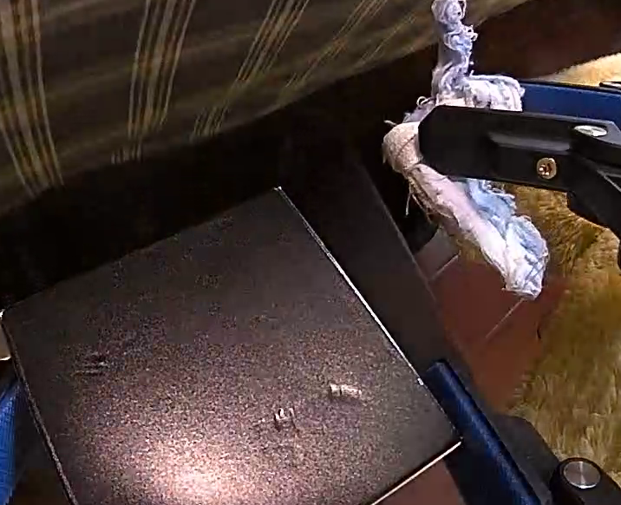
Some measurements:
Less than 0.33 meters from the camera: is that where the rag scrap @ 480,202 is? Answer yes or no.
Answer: Yes.
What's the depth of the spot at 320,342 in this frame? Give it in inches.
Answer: Approximately 4.0 inches.
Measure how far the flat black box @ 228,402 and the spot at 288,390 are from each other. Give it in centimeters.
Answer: Estimated: 1.1 centimeters.
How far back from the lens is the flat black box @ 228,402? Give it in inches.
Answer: Approximately 3.7 inches.
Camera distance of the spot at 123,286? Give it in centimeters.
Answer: Looks like 10.2 centimeters.
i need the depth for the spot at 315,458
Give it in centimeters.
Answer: Close to 9.1 centimeters.
